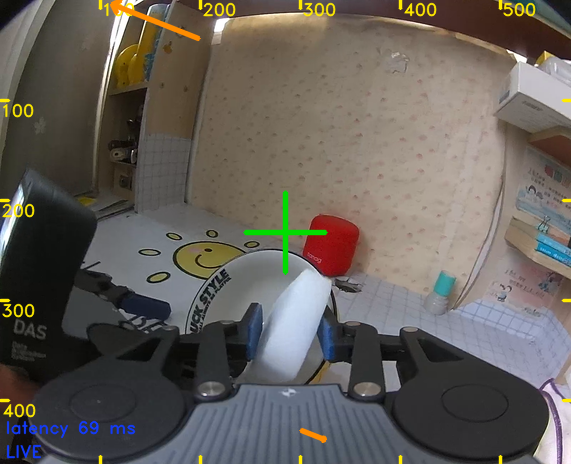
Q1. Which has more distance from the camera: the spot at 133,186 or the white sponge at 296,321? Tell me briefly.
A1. The more distant is the spot at 133,186.

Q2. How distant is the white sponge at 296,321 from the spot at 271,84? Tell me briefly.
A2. It comes to 44.5 centimetres.

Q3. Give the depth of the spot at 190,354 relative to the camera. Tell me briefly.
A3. Roughly 7.7 centimetres from the viewpoint.

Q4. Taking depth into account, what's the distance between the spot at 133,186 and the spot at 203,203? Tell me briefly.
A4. approx 17.2 centimetres

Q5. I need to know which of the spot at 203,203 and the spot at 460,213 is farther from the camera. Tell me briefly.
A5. The spot at 203,203.

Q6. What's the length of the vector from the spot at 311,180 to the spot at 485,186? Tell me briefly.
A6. Around 28.6 centimetres, point to point.

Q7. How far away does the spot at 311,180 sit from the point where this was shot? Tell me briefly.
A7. Depth: 43.6 centimetres.

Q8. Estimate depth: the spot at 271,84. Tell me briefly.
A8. It's about 40.8 centimetres away.

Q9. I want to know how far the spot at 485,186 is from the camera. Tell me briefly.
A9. Roughly 30.1 centimetres from the viewpoint.

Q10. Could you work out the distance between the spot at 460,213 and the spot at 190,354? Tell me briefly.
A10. 39.7 centimetres or so.

